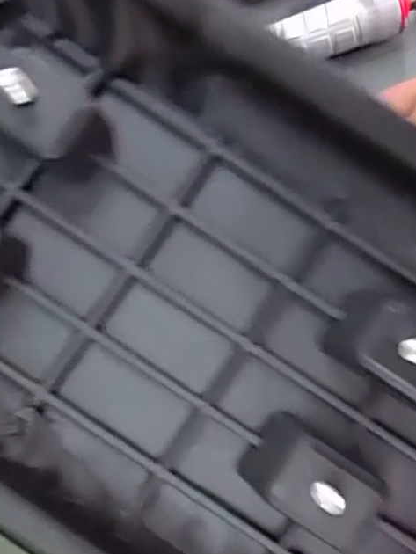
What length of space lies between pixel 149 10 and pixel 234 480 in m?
0.151

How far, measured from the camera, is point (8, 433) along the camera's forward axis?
0.676ft

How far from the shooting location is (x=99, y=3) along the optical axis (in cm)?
22.0

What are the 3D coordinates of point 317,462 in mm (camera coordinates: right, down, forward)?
(32, 54, 178)

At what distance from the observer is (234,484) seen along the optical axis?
0.671 feet

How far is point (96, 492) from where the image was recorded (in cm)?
20.2

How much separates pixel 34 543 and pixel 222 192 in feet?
0.403

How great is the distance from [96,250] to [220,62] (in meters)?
0.073

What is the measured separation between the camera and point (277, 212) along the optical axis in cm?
21.9

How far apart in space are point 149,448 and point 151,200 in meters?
0.082

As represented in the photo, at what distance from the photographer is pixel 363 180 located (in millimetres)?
203

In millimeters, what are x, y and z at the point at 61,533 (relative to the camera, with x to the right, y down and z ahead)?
(-41, 74, 186)

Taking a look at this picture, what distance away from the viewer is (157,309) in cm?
22.0

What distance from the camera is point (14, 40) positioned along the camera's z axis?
0.768 ft

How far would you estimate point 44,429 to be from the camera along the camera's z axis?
0.676 feet

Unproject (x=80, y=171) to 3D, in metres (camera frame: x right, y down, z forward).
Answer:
(-0.040, -0.034, 0.225)

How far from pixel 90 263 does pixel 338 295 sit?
0.273 feet
